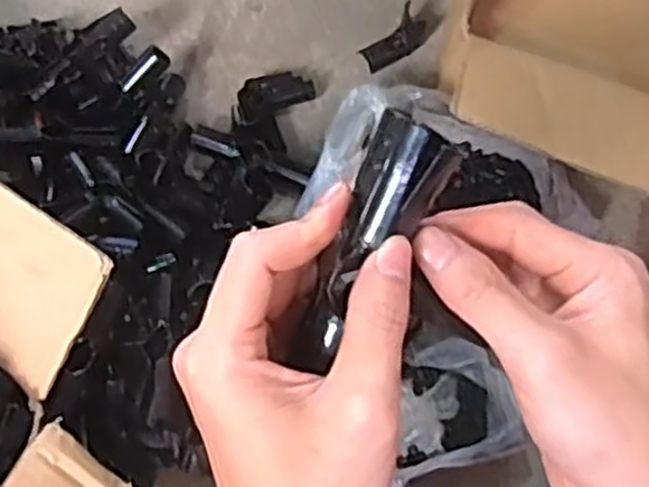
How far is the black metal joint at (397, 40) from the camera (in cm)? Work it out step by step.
Endpoints: (431, 8), (368, 71)
Real size ≈ 9.9 cm
Size in pixels = √((431 − 368)² + (71 − 8)²) = 89 px
Focal length ≈ 830 px
Depth = focal length × real size ÷ size in pixels = 830 × 9.9 ÷ 89 = 92.3 cm
